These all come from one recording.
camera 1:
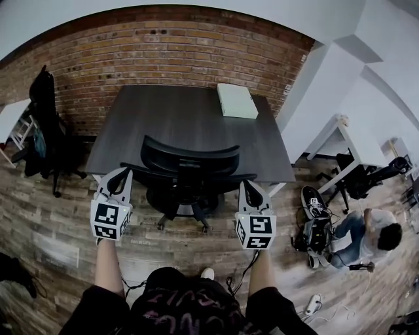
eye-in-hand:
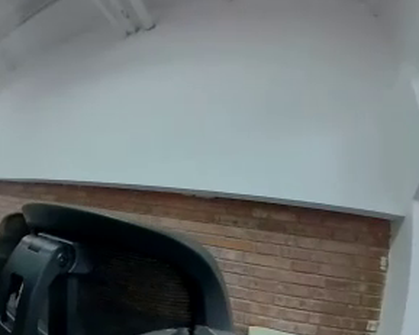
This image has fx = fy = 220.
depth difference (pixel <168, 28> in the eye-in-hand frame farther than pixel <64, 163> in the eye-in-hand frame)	0.31 m
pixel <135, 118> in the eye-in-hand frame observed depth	1.39 m
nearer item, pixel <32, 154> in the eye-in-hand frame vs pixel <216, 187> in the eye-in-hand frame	pixel <216, 187> in the eye-in-hand frame
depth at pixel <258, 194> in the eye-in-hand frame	1.02 m
